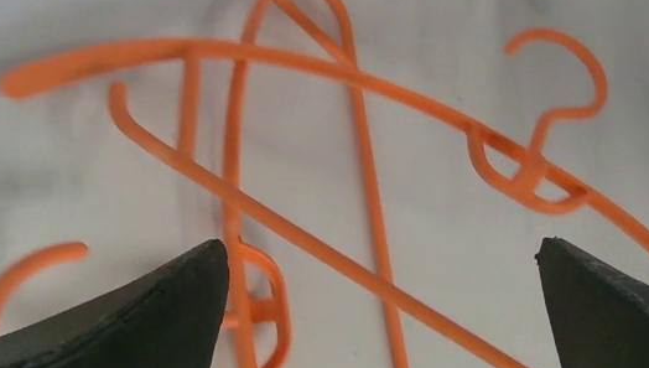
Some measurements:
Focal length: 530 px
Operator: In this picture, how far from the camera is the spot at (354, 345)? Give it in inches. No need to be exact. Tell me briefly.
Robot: 11 inches, roughly.
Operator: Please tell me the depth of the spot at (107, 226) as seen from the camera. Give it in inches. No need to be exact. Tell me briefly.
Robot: About 9 inches from the camera.
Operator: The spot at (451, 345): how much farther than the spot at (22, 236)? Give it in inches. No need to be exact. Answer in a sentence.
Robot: The spot at (451, 345) is 3 inches farther back.
